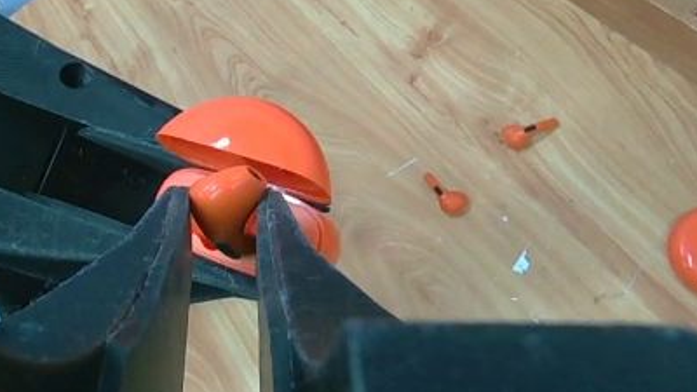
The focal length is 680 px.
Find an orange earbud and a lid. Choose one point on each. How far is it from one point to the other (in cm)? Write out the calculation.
Orange earbud: pixel (516, 136), depth ≈ 41.0 cm
Lid: pixel (218, 133), depth ≈ 16.0 cm
Gap across the image ≈ 16.7 cm
Depth gap = 41.0 - 16.0 = 25.0 cm
Straight-line distance = √(gap across the image² + depth gap²) = √(16.7² + 25.0²) = 30.1 cm
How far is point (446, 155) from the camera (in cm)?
43.1
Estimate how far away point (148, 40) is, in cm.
58.1
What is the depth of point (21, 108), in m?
0.21
